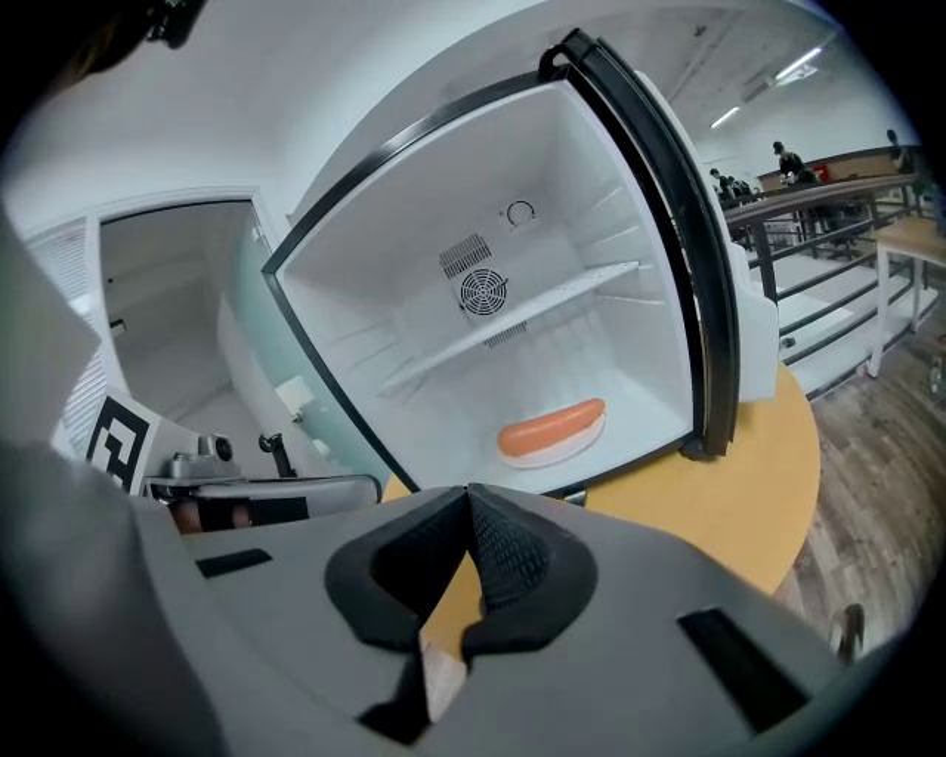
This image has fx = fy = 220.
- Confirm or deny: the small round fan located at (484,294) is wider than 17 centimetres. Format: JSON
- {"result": false}
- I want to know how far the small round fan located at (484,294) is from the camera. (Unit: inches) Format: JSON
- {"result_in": 15.3}
